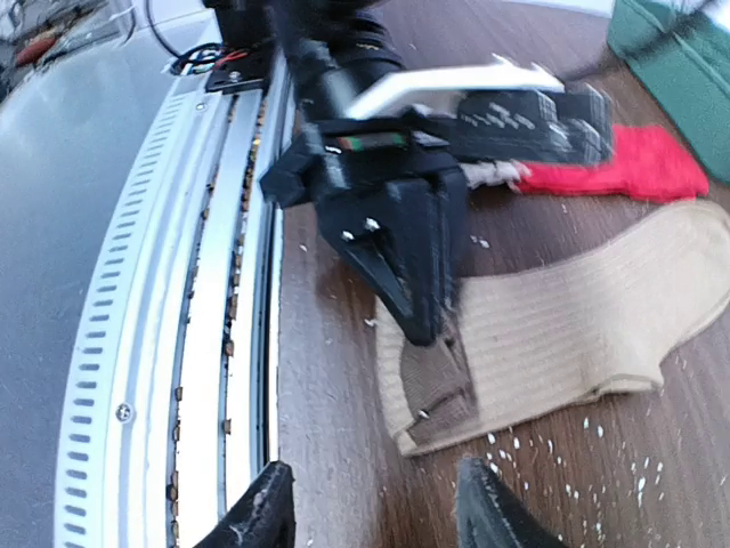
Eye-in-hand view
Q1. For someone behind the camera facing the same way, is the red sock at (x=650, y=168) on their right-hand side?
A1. yes

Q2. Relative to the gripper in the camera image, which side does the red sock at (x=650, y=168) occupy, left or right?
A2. right

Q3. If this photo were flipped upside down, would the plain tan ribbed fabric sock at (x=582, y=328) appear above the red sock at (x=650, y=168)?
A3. yes

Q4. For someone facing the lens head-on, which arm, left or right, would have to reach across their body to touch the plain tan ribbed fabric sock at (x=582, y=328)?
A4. right

